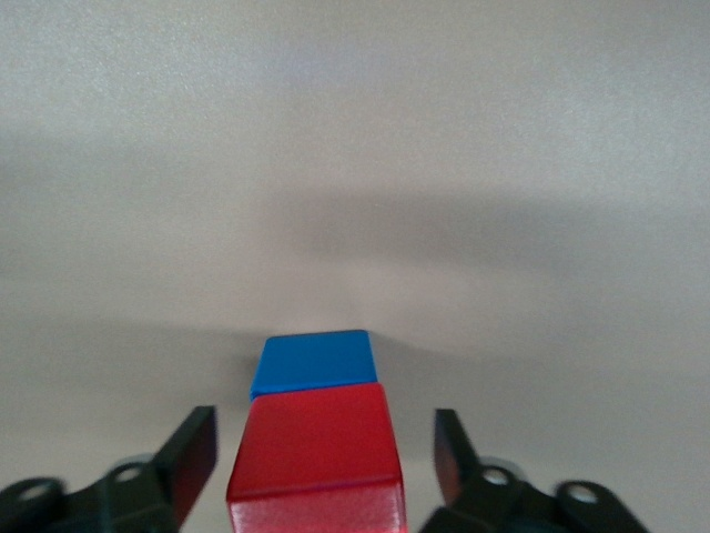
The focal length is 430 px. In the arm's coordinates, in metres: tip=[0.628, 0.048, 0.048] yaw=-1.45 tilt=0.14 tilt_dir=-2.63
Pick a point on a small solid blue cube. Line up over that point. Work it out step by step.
Small solid blue cube: at (308, 361)
Where the gripper would land: (329, 424)
Offset right in the image ≈ -0.008 m
Offset up in the image ≈ 0.016 m
Image right, in the arm's axes = (cos(yaw), sin(yaw)) = (cos(-1.45), sin(-1.45)) = (0.121, -0.993)
Image up, in the arm's axes = (-sin(yaw), cos(yaw)) = (0.993, 0.121)
Move = offset right × image right + offset up × image up = -0.008 × (0.121, -0.993) + 0.016 × (0.993, 0.121) = (0.015, 0.010) m
Target = tip + move = (0.628, 0.048) + (0.015, 0.010) = (0.643, 0.058) m
Distance to move = √(0.015² + 0.010²) = 0.018 m
Lined up already (within 0.02 m)? 0.018 < 0.02, so yes
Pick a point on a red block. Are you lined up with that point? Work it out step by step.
Red block: at (316, 466)
Where the gripper would land: (329, 424)
Offset right in the image ≈ -0.004 m
Offset up in the image ≈ 0.012 m, after correcting for the viewing angle (in raw pixels, the point is below the landing spot)
Image right, in the arm's axes = (cos(yaw), sin(yaw)) = (cos(-1.45), sin(-1.45)) = (0.121, -0.993)
Image up, in the arm's axes = (-sin(yaw), cos(yaw)) = (0.993, 0.121)
Move = offset right × image right + offset up × image up = -0.004 × (0.121, -0.993) + 0.012 × (0.993, 0.121) = (0.011, 0.005) m
Target = tip + move = (0.628, 0.048) + (0.011, 0.005) = (0.639, 0.053) m
Distance to move = √(0.011² + 0.005²) = 0.012 m
Lined up (within 0.02 m)? 0.012 < 0.02, so yes
